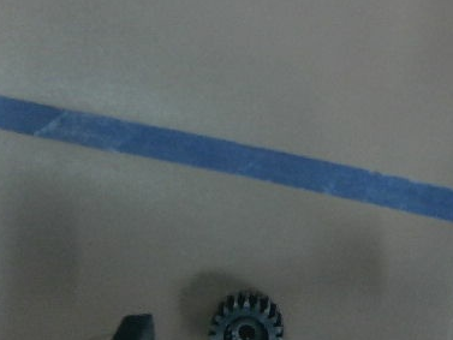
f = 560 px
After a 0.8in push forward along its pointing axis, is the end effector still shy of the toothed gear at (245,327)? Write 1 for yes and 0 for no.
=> 0
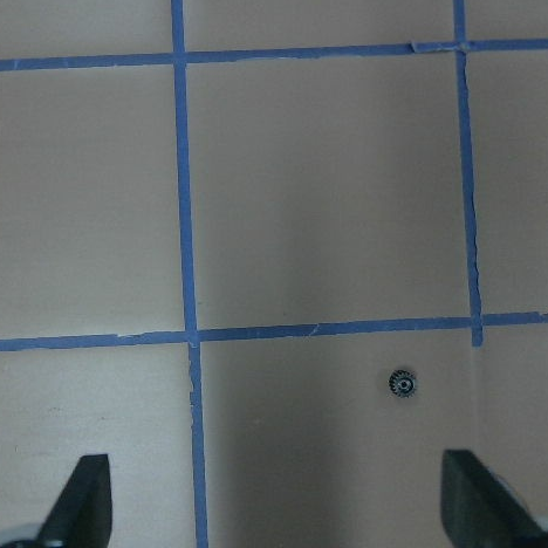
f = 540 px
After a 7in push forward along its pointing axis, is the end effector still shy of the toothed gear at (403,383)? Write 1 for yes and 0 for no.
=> 1
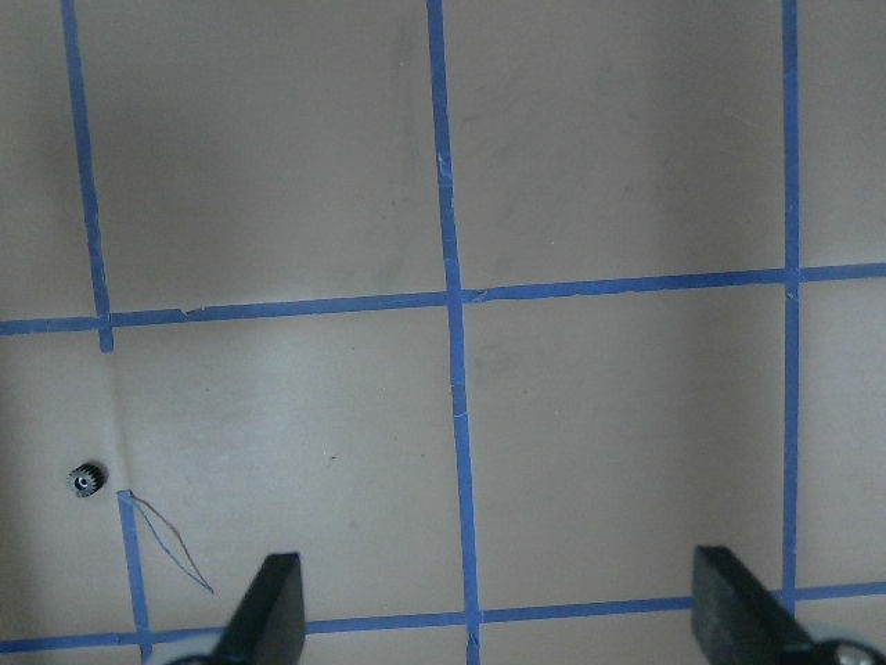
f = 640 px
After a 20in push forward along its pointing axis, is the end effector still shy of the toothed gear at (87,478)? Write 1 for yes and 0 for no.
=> 0
